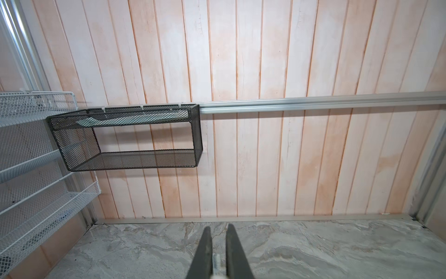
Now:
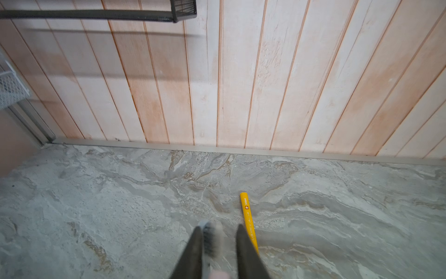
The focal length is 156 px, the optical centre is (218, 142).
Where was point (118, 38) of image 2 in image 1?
[158, 156]
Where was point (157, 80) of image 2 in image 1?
[177, 176]
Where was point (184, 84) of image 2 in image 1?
[194, 177]
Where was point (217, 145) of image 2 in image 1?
[217, 216]
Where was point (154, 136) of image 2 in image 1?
[171, 212]
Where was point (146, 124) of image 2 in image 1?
[167, 204]
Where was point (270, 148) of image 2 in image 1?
[256, 215]
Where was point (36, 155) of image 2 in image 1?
[88, 234]
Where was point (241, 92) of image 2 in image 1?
[230, 179]
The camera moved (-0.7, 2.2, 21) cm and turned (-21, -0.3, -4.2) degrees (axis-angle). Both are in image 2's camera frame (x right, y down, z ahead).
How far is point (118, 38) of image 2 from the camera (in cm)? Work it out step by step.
Match in image 1: (158, 156)
Lens distortion: small, but non-square pixels can throw off triangulation
Estimated depth ≈ 29.5 cm
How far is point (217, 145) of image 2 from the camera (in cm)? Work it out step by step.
Match in image 1: (217, 216)
Lens distortion: small, but non-square pixels can throw off triangulation
Estimated depth ≈ 42.2 cm
